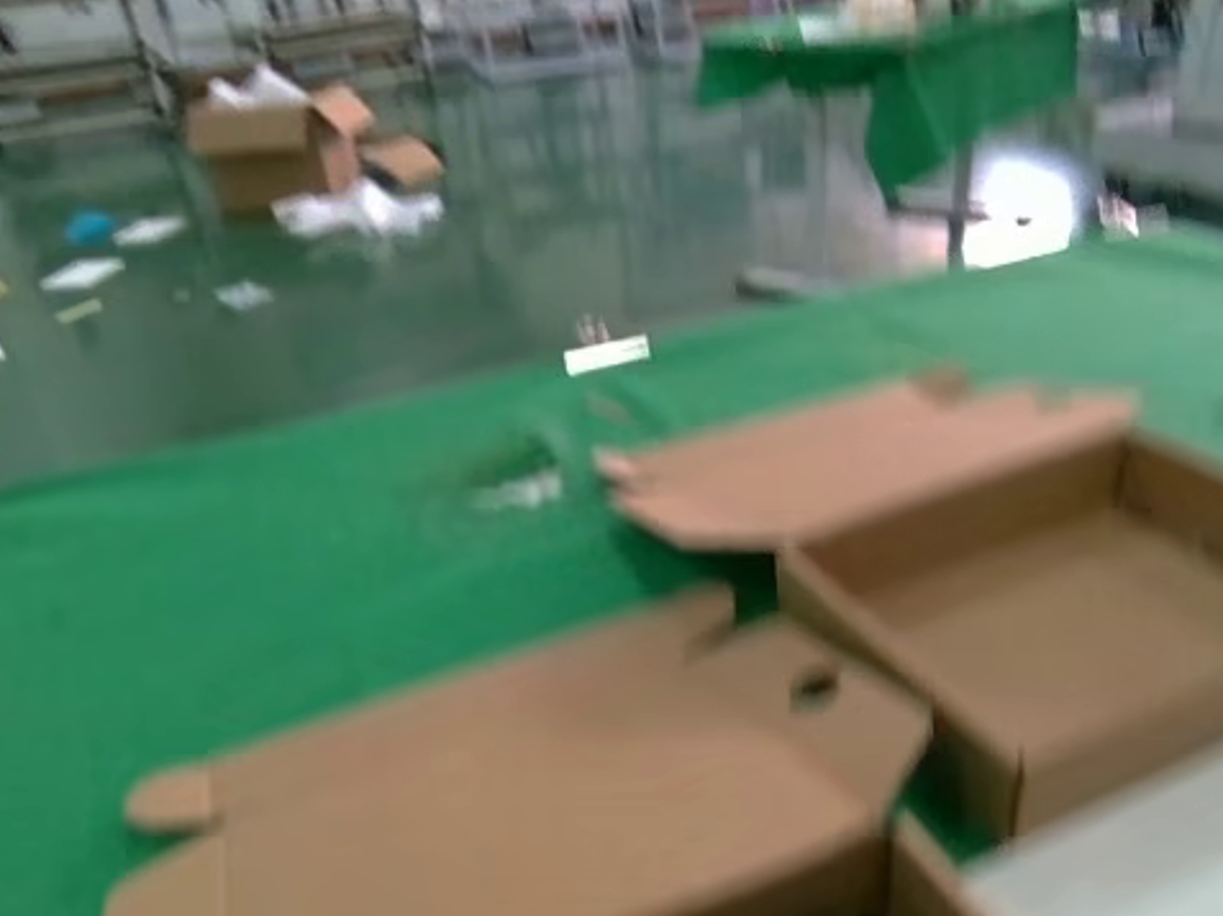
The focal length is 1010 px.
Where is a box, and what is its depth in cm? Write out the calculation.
Position in the image: (537, 845)
Edges: (110, 904), (884, 817)
Size in the image = sqrt((884 - 110)^2 + (904 - 817)^2) = 779 px
Real size ≈ 30.4 cm
Distance from the camera = focal length * real size / size in the image = 1010 * 30.4 / 779 = 39.4 cm
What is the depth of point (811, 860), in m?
0.35
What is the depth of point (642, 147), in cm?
469.2
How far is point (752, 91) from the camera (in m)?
2.52
